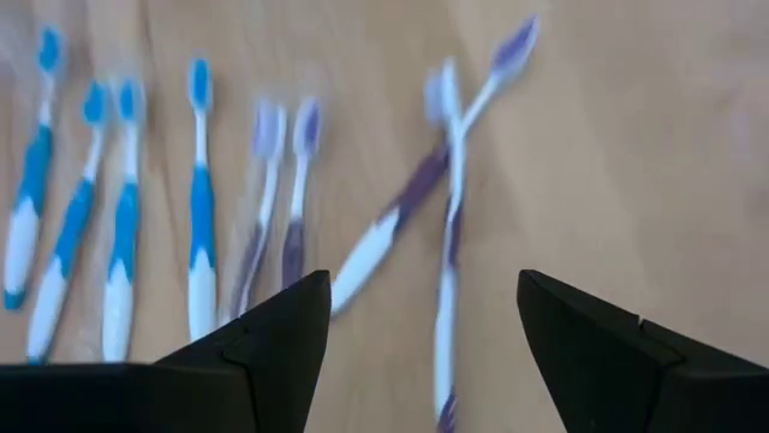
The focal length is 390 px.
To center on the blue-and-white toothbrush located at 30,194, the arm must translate left.
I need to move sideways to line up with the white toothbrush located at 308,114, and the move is 0.05 m left.
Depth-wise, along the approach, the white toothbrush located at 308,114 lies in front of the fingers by 0.12 m.
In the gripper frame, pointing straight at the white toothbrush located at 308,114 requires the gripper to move up.
